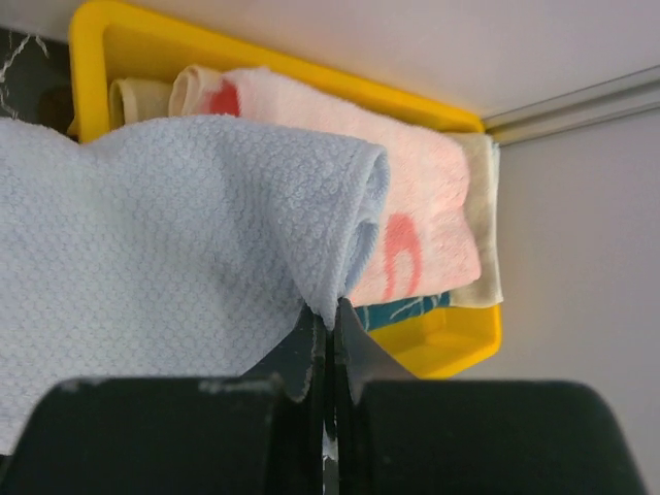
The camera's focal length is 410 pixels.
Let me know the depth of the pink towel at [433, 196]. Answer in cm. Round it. Maybe 32 centimetres.
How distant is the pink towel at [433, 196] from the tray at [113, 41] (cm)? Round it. 23 centimetres or so.
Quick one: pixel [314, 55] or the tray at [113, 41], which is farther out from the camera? It would be pixel [314, 55].
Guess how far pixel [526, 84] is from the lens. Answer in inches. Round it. It's roughly 13 inches from the lens.
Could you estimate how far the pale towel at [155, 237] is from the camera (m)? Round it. It's roughly 0.15 metres from the lens.
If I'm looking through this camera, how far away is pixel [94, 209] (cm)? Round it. That's 15 centimetres.
